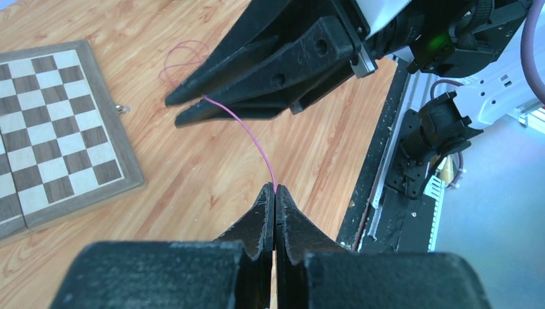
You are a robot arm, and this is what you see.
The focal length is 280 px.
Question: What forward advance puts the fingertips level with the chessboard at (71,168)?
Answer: Approx. 14.6 centimeters.

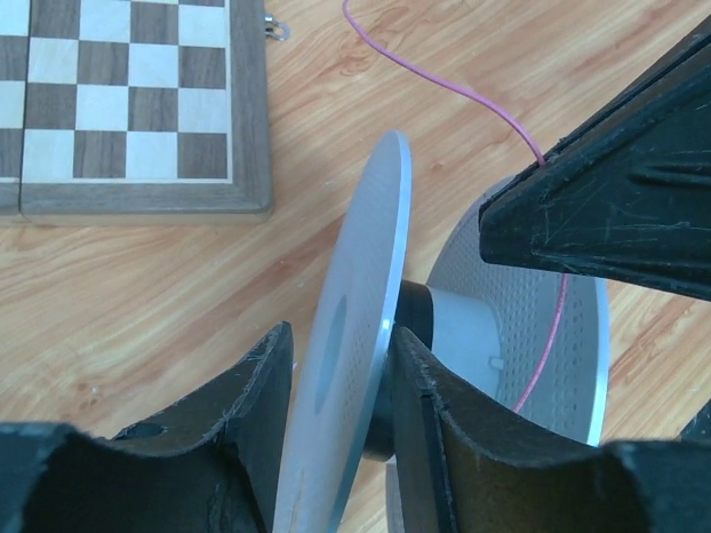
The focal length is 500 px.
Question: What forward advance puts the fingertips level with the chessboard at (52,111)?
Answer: Approx. 18.3 centimeters.

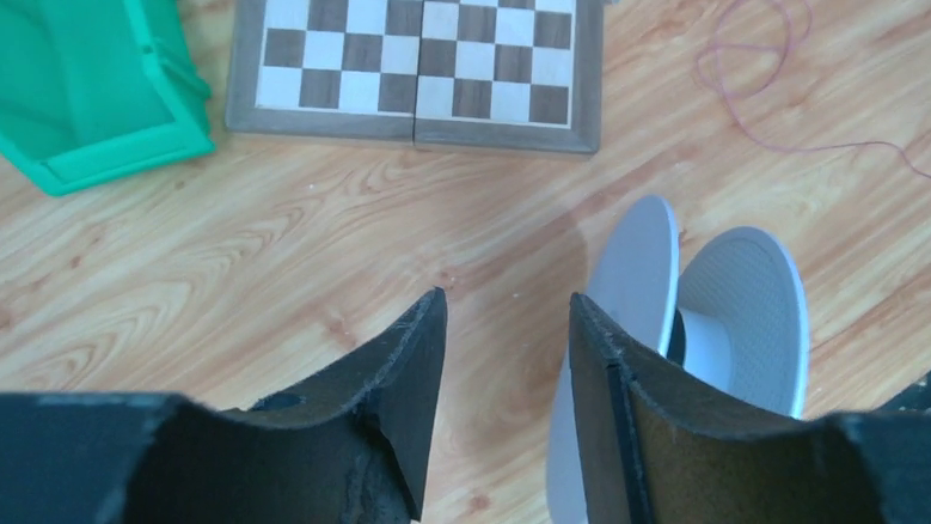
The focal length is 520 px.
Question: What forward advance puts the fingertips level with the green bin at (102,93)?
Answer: Approx. 26.5 centimeters.

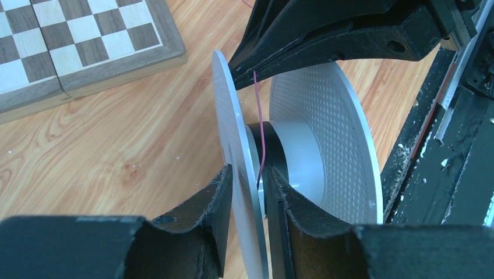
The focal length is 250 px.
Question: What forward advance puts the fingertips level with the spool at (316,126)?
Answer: Approx. 4.0 centimeters.

